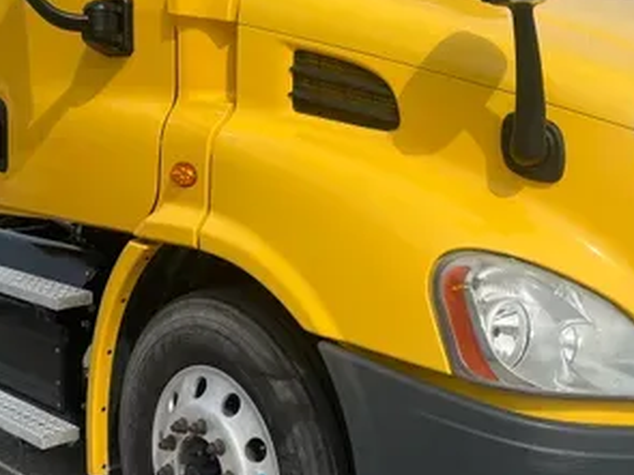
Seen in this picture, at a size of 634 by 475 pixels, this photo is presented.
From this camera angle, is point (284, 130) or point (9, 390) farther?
point (9, 390)

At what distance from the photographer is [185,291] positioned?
375cm

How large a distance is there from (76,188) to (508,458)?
189 cm

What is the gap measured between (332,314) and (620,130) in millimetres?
848

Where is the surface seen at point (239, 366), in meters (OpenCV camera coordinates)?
(-0.22, 0.36, 3.25)

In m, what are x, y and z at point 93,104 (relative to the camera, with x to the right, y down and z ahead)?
(-0.75, -0.45, 3.84)

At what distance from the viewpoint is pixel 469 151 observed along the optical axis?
2960 mm

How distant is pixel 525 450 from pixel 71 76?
2.08m

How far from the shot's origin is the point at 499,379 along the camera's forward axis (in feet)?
8.88

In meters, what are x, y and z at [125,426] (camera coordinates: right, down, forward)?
(-0.61, 0.60, 3.71)

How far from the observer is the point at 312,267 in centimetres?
301

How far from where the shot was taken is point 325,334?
9.76 ft

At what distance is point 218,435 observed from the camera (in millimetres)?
3362

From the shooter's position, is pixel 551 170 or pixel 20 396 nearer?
pixel 551 170

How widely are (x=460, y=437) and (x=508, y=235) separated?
0.49 metres

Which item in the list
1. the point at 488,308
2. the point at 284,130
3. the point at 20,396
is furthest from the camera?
the point at 20,396

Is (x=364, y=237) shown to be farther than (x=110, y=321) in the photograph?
No

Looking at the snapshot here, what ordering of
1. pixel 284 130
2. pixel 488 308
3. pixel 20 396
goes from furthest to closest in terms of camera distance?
1. pixel 20 396
2. pixel 284 130
3. pixel 488 308

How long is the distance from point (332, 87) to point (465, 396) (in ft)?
3.18

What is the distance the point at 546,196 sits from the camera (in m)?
2.87

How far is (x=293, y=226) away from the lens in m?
3.06

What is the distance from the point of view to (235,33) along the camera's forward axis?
3.40 m

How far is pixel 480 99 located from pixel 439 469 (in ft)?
3.02
